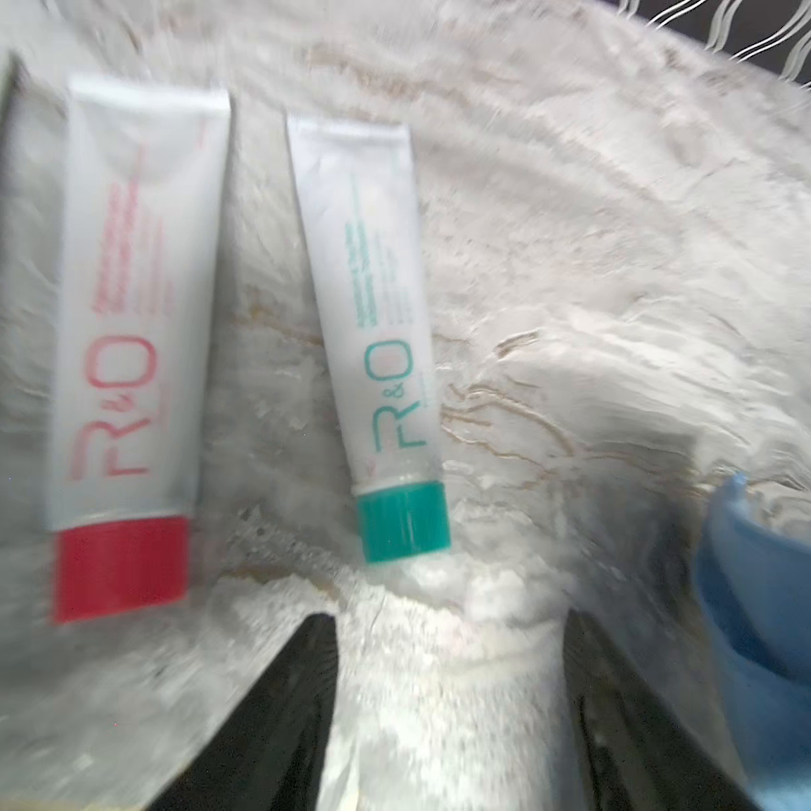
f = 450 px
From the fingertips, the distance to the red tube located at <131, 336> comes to 113 millimeters.
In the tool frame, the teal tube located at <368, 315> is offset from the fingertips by 30 millimeters left, 40 millimeters up and 84 millimeters forward.
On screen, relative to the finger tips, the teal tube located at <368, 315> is higher.
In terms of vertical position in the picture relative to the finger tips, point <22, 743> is further down.
